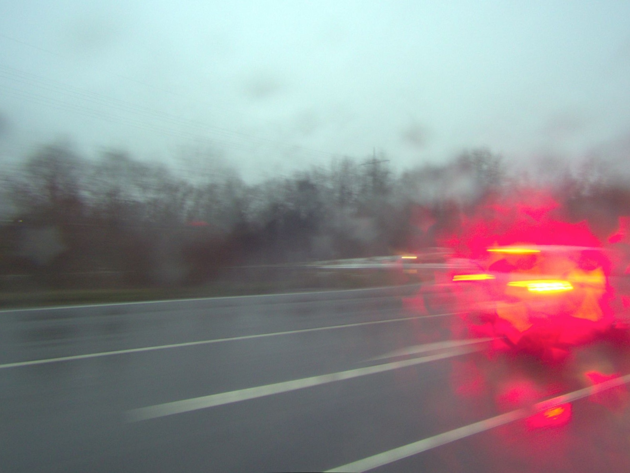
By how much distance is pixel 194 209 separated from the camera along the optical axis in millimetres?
23246

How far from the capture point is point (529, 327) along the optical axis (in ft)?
17.8

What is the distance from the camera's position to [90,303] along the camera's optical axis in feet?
26.5

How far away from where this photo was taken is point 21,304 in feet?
26.7

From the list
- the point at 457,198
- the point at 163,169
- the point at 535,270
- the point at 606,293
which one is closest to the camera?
the point at 535,270

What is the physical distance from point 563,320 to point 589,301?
0.64m

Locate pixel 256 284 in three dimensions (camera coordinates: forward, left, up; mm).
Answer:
(11513, 1741, -1378)

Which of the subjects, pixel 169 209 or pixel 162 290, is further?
pixel 169 209

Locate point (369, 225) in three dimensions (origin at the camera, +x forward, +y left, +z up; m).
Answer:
(49.08, -6.91, 1.34)

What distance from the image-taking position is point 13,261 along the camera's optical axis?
13.6 m

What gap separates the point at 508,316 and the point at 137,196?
19676 millimetres

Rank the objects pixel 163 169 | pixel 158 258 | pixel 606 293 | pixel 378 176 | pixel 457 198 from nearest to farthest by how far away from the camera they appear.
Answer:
pixel 606 293 < pixel 158 258 < pixel 163 169 < pixel 378 176 < pixel 457 198

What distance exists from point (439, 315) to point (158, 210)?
20.0 metres

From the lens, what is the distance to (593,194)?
41.7 m

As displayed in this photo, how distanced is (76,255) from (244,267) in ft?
19.3

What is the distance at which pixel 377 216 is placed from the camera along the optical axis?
4929cm

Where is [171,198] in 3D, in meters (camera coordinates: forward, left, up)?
(24.77, 9.13, 2.34)

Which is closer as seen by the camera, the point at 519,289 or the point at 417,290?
the point at 519,289

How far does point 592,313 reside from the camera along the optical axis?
5842 mm

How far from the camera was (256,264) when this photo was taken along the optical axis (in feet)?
50.7

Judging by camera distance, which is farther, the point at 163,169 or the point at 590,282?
the point at 163,169

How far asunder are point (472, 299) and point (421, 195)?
181ft

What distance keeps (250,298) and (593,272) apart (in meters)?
6.22
